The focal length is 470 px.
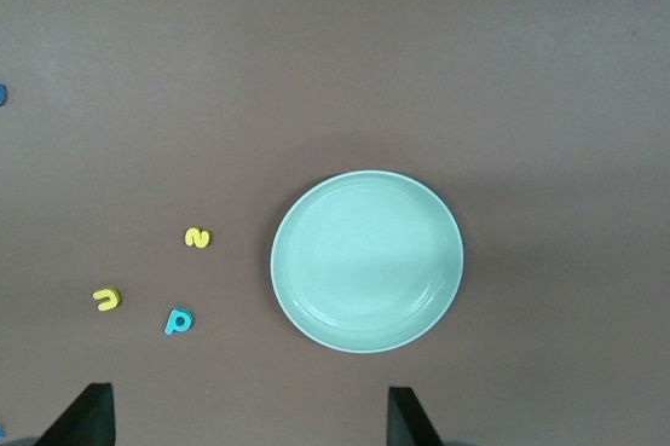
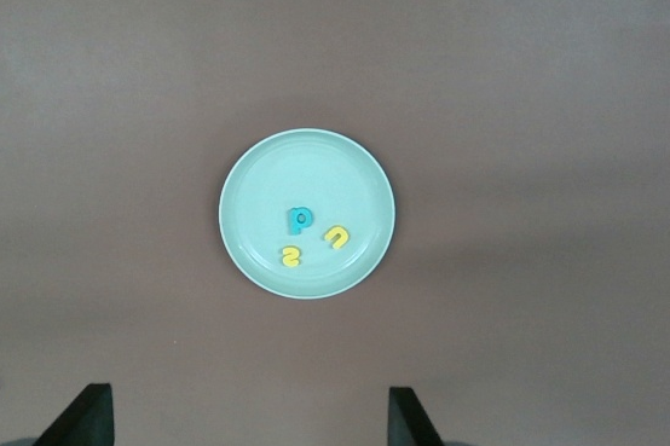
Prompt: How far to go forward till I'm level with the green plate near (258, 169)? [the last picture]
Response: Estimated 38.2 centimetres.

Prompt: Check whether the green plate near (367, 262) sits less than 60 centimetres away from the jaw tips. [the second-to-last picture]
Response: Yep.

